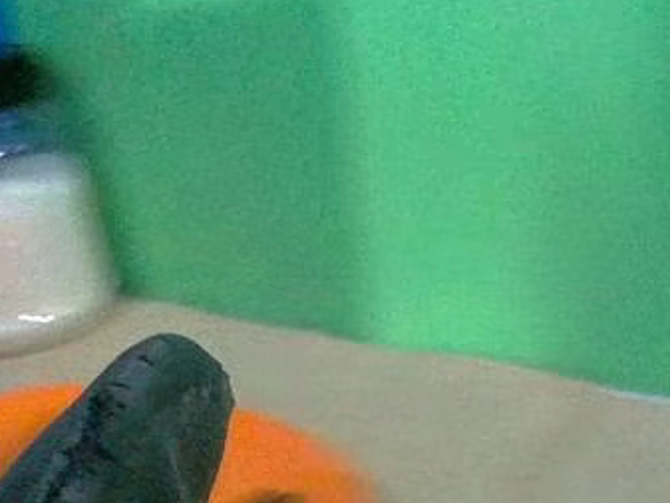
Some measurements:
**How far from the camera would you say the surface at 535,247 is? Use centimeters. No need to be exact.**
37 centimeters

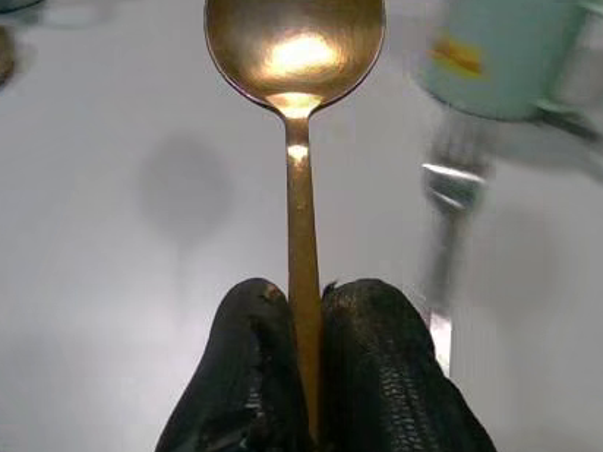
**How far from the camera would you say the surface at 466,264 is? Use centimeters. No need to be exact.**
25 centimeters

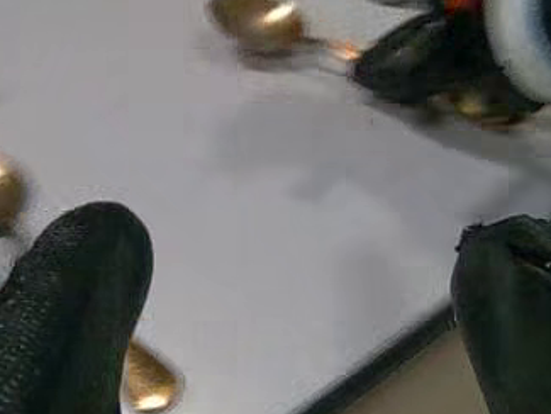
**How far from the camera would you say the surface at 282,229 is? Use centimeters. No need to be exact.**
28 centimeters

